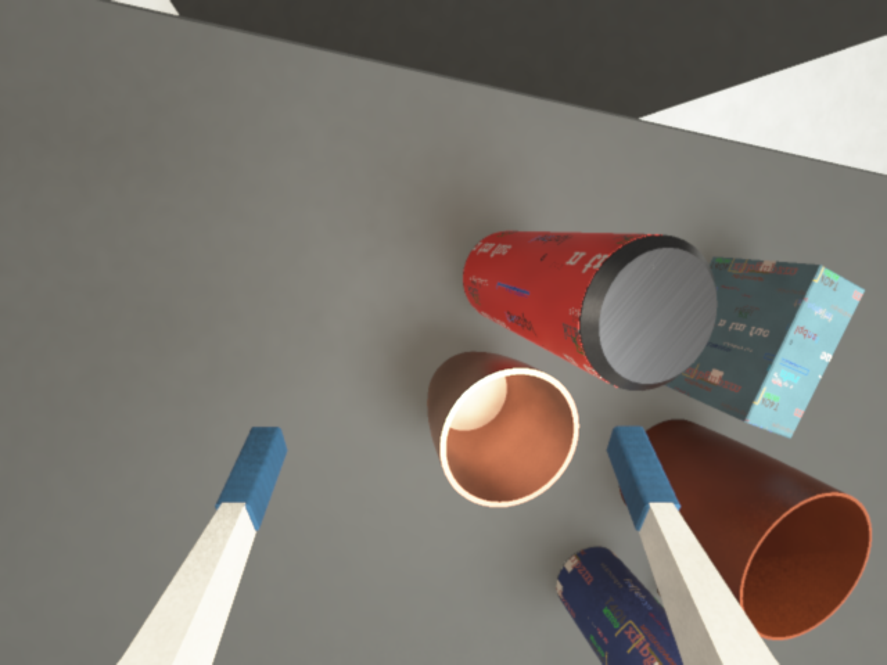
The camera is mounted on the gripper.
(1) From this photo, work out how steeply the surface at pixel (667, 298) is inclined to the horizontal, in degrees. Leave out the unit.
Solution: 0
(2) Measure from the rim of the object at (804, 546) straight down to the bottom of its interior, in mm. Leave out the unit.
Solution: 103
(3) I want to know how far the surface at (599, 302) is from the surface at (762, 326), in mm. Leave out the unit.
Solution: 181
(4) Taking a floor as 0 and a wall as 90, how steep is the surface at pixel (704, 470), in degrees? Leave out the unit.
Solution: 88
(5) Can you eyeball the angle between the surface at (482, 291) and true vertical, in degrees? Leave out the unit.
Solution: 0
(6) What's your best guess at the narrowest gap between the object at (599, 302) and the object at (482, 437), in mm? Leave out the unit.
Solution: 12
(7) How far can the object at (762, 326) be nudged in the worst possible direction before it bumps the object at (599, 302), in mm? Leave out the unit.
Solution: 112
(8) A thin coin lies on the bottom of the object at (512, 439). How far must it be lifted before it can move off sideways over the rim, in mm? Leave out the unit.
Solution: 66
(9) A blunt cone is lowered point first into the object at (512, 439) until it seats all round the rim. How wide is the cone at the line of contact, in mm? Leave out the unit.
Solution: 67
